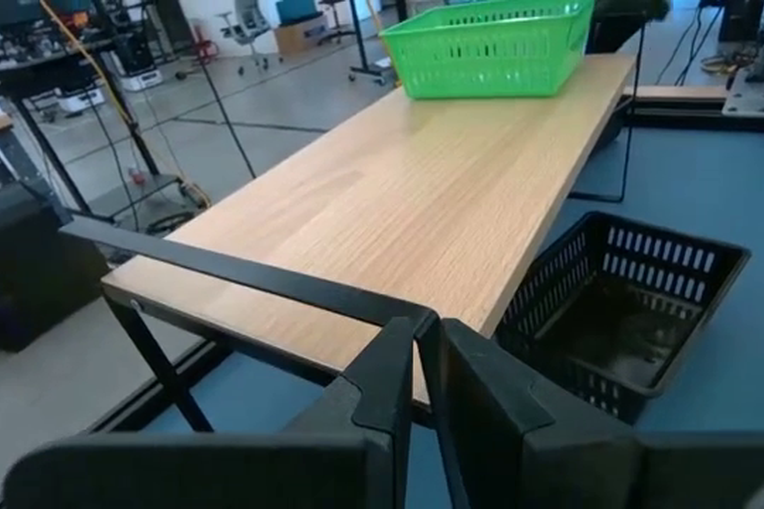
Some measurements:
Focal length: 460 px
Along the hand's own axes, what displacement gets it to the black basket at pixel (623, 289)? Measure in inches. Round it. 7 in to the right, then 4 in down, then 10 in forward
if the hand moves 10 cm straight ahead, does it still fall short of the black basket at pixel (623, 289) yes
